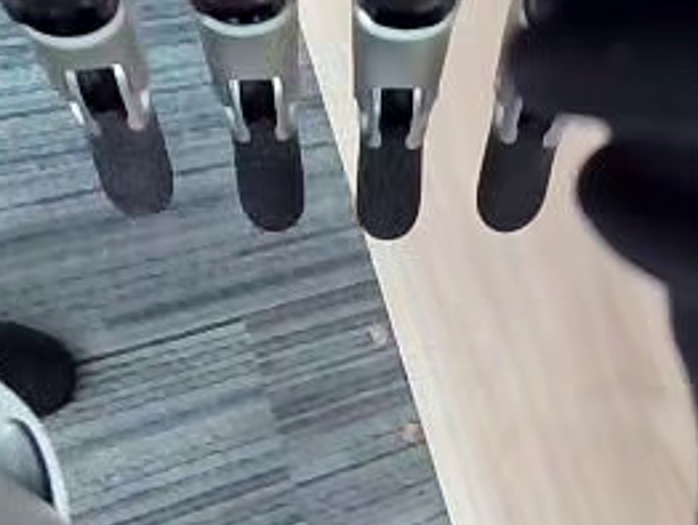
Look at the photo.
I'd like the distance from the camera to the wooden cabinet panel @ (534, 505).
60.8 cm

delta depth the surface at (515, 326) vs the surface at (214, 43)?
49.6 cm

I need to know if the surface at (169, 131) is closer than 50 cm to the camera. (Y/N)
N

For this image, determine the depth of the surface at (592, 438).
63.5 cm

